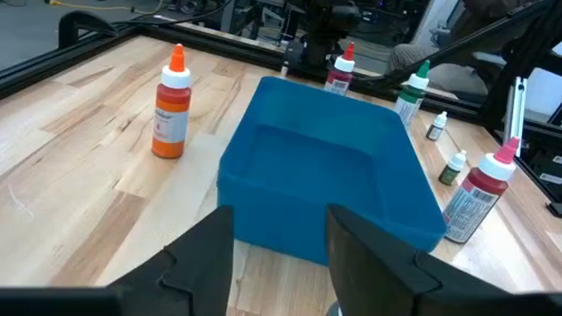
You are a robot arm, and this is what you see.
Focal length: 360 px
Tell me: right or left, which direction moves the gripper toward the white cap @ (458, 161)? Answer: right
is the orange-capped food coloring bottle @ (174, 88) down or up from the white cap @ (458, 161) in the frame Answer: up
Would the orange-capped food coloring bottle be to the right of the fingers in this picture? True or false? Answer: false
